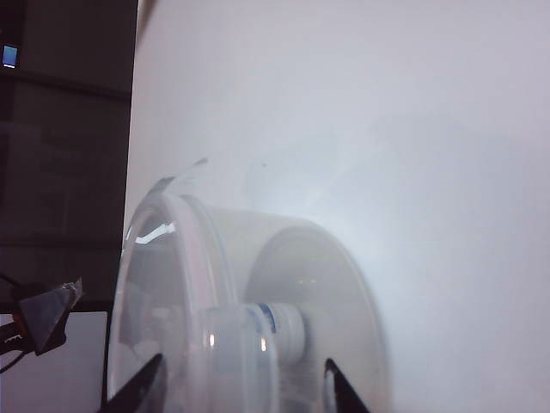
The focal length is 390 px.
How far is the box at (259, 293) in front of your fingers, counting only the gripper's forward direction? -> Approximately 12.8 centimeters.
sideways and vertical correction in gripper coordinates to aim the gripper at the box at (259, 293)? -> 0.8 centimeters left / 10.4 centimeters down.
